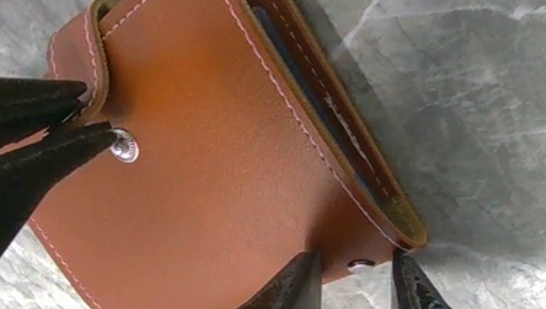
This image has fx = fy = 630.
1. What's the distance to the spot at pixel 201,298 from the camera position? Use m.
0.174 metres.
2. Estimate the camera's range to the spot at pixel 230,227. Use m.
0.157 metres.
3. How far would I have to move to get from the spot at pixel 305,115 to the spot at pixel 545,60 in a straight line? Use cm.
5.0 centimetres.
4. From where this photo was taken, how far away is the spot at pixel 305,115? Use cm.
13.4 centimetres.
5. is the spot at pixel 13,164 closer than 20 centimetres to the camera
Yes.
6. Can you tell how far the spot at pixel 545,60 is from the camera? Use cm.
11.5 centimetres.
